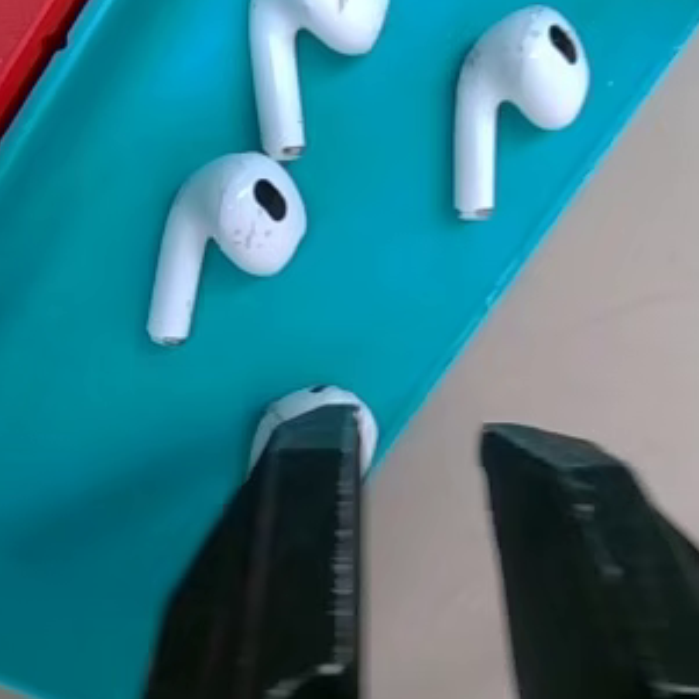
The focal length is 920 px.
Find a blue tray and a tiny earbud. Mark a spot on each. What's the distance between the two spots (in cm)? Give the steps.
Blue tray: pixel (24, 467), depth ≈ 14.1 cm
Tiny earbud: pixel (240, 205), depth ≈ 12.6 cm
Gap across the image ≈ 5.2 cm
Depth gap = 14.1 − 12.6 = 1.5 cm
Total distance = √(gap across the image² + depth gap²) = √(5.2² + 1.5²) = 5.4 cm
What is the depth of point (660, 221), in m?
0.16
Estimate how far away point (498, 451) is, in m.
0.10
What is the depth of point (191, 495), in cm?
15.0
